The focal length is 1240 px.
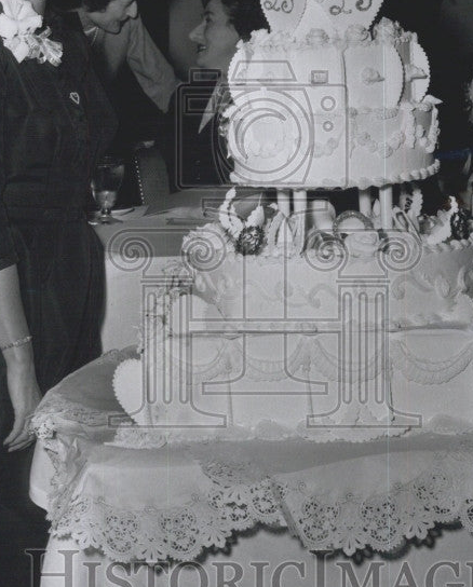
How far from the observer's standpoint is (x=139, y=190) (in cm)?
265

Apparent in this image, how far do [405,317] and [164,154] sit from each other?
0.62 m

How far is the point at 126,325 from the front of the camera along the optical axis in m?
2.67

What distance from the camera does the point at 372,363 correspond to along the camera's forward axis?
2493 mm

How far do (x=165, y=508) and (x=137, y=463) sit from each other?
0.36 feet

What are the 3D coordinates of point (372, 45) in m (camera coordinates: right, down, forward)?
(0.27, -0.49, 2.45)

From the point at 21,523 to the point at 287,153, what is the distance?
98 cm

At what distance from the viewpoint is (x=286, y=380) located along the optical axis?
2425mm

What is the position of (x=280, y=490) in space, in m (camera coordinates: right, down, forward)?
(0.08, 0.38, 2.43)

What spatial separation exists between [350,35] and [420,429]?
31.1 inches

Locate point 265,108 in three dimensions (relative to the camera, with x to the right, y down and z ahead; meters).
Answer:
(0.06, -0.38, 2.53)

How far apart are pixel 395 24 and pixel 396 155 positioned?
297 millimetres

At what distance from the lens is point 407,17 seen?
271cm

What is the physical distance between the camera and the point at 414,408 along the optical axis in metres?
2.49

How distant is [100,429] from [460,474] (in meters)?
0.71

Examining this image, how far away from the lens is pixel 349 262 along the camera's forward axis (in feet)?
8.24

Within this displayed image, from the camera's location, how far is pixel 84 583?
2578mm

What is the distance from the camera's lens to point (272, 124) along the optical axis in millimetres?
2518
